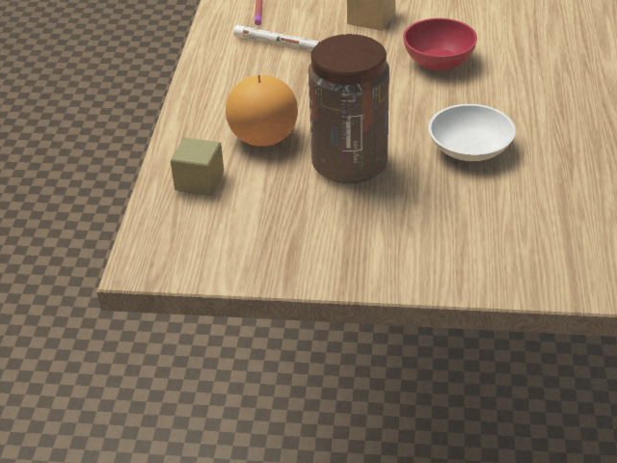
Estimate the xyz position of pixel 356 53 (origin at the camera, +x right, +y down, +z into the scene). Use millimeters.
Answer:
(49, -184, 1102)

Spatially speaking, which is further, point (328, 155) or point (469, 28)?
point (469, 28)

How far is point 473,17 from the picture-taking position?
1427 millimetres

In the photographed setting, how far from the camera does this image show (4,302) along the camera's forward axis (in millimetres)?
2106

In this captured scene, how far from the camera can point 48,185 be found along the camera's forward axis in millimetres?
2381

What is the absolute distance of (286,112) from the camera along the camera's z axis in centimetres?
118.7

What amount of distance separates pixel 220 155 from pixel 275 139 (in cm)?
6.9

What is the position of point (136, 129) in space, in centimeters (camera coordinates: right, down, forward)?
(-40.8, -24.1, 253.0)

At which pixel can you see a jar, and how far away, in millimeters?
(349, 107), 1097 millimeters

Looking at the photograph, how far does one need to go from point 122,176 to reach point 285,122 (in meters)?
1.270

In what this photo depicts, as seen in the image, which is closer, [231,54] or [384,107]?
[384,107]

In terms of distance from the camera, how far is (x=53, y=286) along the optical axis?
2.135 meters

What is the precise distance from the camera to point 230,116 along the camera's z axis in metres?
1.193

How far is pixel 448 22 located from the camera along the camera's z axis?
1.357 meters

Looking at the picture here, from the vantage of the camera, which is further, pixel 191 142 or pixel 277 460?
pixel 277 460

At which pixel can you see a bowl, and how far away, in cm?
(440, 42), 136.6 cm

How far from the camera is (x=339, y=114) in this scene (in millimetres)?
1105

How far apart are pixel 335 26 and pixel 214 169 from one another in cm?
36.3

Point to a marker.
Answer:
(275, 38)

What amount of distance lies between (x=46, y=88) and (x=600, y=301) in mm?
1949
